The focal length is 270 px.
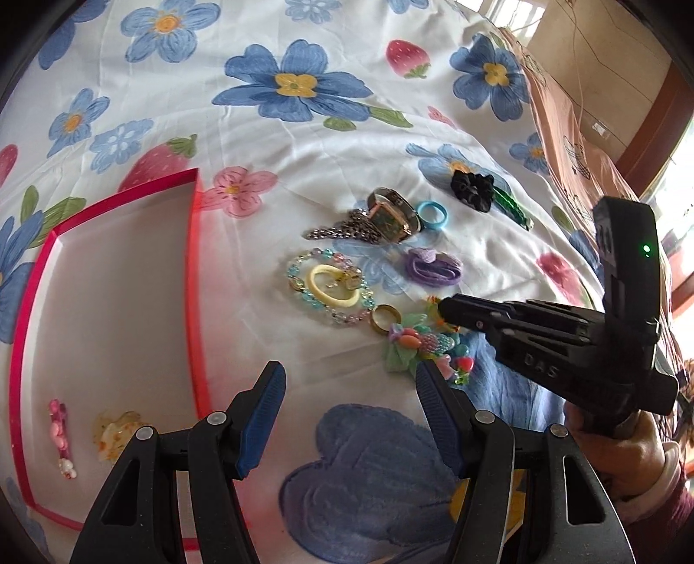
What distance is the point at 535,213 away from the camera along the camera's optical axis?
353 mm

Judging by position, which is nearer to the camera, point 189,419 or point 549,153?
point 189,419

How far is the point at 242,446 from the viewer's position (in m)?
0.064

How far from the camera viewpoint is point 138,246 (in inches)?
7.08

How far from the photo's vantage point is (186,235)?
0.633ft

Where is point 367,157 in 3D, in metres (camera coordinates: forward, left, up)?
(0.290, -0.019, 0.167)

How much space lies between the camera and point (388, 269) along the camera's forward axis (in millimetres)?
218

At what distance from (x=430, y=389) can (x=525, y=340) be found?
0.194 ft

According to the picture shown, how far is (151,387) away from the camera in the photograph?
0.420 ft

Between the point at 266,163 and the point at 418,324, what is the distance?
0.746 ft

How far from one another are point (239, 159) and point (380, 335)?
24.2cm

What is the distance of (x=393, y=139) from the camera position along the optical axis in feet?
1.131

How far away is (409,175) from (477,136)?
1.400ft

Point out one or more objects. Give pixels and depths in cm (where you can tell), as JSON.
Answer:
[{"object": "cardboard-coloured wall", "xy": [586, 109]}, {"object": "watch", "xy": [385, 214], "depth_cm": 22.3}, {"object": "yellow clip", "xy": [115, 433]}, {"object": "yellow ring", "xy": [332, 286]}, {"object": "red-rimmed box", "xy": [191, 243], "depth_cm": 16.2}, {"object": "pink clip", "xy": [61, 433]}]

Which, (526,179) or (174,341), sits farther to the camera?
(526,179)

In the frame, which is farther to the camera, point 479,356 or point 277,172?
point 277,172

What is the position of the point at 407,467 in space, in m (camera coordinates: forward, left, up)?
(0.123, -0.031, -0.094)

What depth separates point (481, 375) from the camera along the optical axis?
17.0 centimetres
